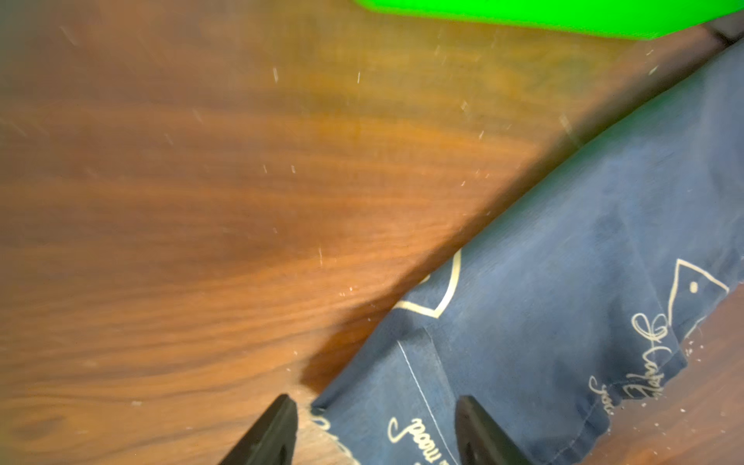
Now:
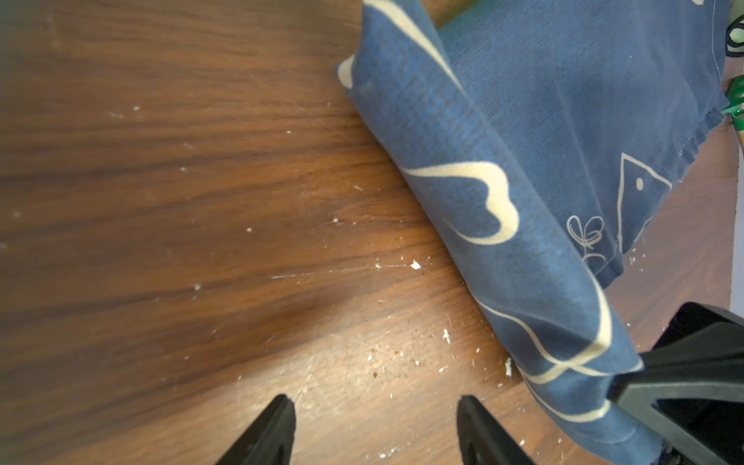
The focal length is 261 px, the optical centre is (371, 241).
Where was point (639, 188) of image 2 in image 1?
[693, 291]
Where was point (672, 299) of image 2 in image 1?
[732, 384]
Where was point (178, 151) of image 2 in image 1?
[365, 303]
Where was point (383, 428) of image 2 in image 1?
out of view
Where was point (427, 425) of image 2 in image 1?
out of view
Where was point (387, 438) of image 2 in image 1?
out of view
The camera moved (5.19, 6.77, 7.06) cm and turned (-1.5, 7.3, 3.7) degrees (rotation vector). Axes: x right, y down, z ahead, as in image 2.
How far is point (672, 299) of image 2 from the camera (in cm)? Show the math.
In image 1: (732, 384)
Lens distortion: small, but non-square pixels can throw off triangulation
Estimated depth ~ 34.1 cm
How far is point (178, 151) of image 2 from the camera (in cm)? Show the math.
In image 1: (365, 303)
Lens distortion: small
Without the rotation = (365, 303) rotated by (1.5, -7.3, -3.7) degrees = (335, 298)
Shift in x = 335 - 178 = 157 px
Pixels from centre = 335 - 371 = -36 px
Depth = (focal length * move right - pixels from centre * move ahead) / shift = (261 * 5.19 - (-36) * 7.06) / 157 = (1354.59 - (-254.16)) / 157 = 1608.75 / 157 = 10.2 cm
